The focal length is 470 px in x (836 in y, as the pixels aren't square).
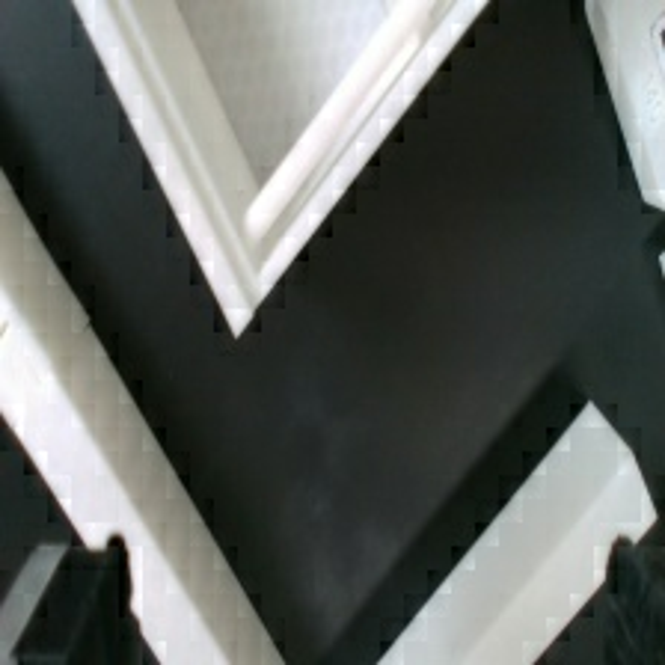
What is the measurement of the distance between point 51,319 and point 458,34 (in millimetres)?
151

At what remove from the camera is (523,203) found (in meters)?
0.19

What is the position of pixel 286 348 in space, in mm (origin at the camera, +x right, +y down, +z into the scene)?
(-21, 5, 196)

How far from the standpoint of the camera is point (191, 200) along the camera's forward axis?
0.13 meters

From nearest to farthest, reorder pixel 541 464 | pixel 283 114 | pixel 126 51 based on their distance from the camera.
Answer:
1. pixel 126 51
2. pixel 283 114
3. pixel 541 464

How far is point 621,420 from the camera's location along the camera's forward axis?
0.679ft

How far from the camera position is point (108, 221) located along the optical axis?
185 mm

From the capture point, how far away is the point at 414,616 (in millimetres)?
220

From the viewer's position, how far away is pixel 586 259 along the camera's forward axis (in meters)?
0.20

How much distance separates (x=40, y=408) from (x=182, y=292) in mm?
54

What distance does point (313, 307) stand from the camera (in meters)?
0.19

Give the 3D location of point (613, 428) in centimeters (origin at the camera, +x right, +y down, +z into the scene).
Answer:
(12.2, 2.5, 20.8)

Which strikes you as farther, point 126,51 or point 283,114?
point 283,114

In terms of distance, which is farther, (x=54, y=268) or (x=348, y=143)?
(x=54, y=268)

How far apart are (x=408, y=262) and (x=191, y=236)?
0.308ft

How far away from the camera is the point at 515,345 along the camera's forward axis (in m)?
0.20

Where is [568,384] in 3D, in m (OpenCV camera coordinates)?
(0.100, 0.014, 0.203)

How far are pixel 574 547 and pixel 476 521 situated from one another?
42mm

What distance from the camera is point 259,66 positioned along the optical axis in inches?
6.95

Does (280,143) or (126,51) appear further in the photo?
(280,143)

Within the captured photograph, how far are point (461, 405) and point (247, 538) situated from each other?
3.94 inches

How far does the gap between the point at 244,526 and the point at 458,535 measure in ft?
0.32

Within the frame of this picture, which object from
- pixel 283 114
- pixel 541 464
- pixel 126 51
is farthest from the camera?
pixel 541 464
